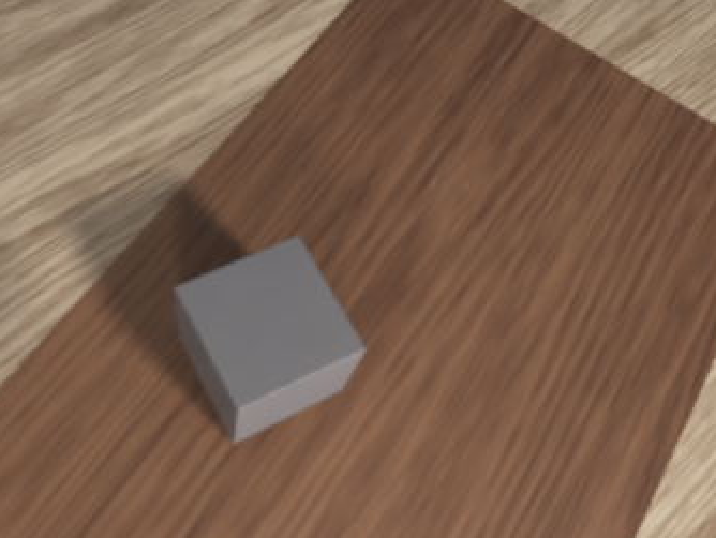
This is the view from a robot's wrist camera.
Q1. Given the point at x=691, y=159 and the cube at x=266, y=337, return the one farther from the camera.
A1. the point at x=691, y=159

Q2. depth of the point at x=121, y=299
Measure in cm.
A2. 24.4 cm

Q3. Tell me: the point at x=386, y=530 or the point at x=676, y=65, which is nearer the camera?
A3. the point at x=386, y=530

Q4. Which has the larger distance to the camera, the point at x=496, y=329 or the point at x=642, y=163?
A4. the point at x=642, y=163

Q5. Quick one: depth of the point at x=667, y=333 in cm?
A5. 28.4 cm

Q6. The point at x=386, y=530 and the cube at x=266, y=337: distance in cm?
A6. 8.2 cm

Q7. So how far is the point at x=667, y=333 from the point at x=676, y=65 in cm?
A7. 14.4 cm

